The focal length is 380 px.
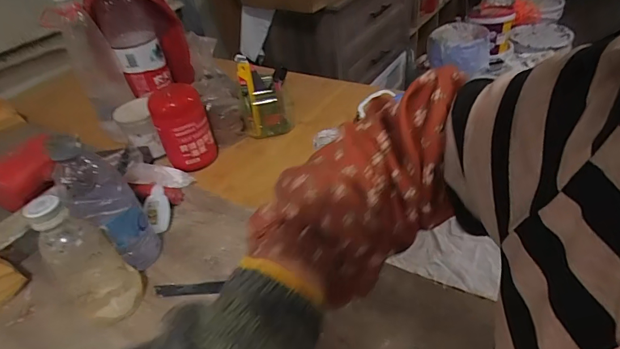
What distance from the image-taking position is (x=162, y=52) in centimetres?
80.3

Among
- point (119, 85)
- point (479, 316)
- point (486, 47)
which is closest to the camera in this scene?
point (479, 316)

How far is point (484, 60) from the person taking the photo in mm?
1734

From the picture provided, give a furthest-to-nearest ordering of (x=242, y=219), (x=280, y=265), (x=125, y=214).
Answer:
(x=242, y=219) → (x=125, y=214) → (x=280, y=265)

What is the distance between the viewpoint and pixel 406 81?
2097 mm

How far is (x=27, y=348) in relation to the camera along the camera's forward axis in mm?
435

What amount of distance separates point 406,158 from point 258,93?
45.7 cm

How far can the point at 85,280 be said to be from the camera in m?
0.395

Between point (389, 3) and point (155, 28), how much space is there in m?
1.182

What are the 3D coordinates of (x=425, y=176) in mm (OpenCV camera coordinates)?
(76, 1, 253)

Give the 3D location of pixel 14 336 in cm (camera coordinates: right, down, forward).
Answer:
(-34.7, 19.0, 44.9)

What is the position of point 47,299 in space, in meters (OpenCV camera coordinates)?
(-0.329, 0.157, 0.481)

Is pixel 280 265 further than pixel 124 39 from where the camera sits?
No

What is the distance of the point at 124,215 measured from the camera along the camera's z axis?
45.1 centimetres

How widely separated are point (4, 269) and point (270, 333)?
46.1 centimetres

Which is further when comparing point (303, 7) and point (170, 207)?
point (303, 7)

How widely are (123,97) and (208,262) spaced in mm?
473

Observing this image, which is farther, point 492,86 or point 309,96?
point 309,96

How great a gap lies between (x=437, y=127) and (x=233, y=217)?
37.7cm

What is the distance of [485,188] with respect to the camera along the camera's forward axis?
0.239 metres

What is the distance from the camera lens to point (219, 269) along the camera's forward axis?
0.486m

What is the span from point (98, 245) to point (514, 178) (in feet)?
1.271

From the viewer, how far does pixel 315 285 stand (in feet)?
0.695
